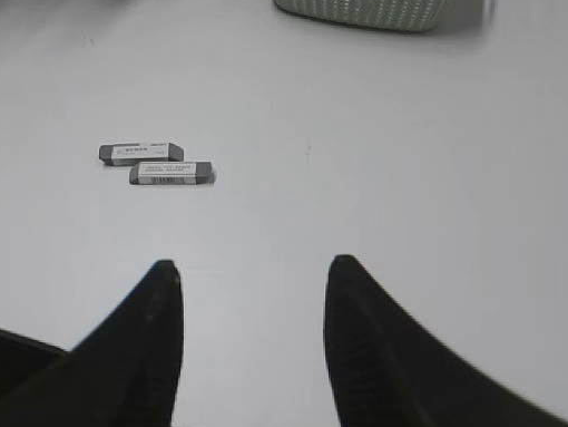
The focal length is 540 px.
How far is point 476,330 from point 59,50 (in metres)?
0.424

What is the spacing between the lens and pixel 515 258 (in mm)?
387

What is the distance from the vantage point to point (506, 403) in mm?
71

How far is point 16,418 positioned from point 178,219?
13.26 inches

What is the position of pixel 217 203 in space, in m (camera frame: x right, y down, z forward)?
(-0.050, -0.008, 0.406)

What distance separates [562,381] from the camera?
34.1 cm

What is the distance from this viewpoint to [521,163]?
0.435 metres

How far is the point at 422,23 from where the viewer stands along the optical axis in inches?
20.00

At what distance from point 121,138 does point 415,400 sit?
0.407 m

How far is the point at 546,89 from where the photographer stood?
48.1cm

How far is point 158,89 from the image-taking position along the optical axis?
472mm

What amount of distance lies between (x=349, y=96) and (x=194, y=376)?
266 mm

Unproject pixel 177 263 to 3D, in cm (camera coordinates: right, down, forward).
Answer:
(-7.4, 3.5, 37.8)

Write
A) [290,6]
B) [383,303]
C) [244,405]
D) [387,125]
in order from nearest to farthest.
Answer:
[383,303] < [244,405] < [387,125] < [290,6]

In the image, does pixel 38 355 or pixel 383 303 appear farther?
pixel 38 355

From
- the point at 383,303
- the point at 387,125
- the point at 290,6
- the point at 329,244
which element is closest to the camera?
the point at 383,303

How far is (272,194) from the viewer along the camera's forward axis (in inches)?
16.22

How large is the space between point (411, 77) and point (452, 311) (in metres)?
0.222

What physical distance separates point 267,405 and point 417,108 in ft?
0.896

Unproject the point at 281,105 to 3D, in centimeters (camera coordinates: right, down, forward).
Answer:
(-0.2, -9.3, 46.5)

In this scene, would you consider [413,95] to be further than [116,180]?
Yes

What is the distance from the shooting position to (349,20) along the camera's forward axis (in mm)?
517

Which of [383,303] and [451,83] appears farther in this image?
[451,83]
